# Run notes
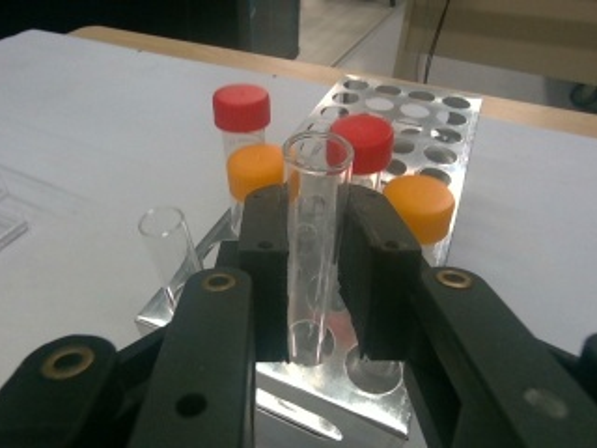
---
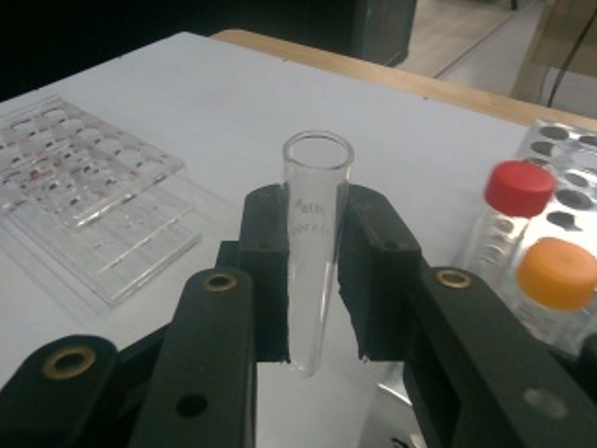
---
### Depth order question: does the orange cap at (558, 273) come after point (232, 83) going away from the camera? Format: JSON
{"estimate": false}

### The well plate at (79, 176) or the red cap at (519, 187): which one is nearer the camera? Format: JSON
{"estimate": "red cap"}

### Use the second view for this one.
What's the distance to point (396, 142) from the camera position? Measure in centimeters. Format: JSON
{"estimate_cm": 40.2}

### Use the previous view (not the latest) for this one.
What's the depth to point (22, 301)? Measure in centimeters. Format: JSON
{"estimate_cm": 23.7}

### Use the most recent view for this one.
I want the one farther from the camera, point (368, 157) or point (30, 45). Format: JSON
{"estimate": "point (30, 45)"}

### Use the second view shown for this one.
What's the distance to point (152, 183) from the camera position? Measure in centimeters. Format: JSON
{"estimate_cm": 24.1}

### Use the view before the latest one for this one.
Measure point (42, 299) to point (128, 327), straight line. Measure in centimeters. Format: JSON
{"estimate_cm": 6.1}

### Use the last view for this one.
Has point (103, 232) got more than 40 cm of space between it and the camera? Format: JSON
{"estimate": false}

